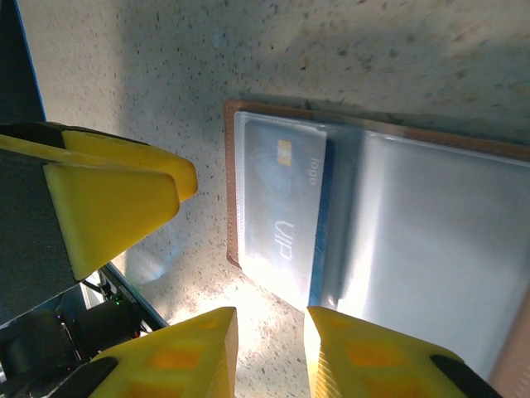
The planar move that aligns the end effector with the holder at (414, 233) is 2.0 in to the right and 0.5 in up.
The card is located 2.7 in from the end effector's fingertips.
From the viewpoint of this photo, the holder is 4.4 in away.
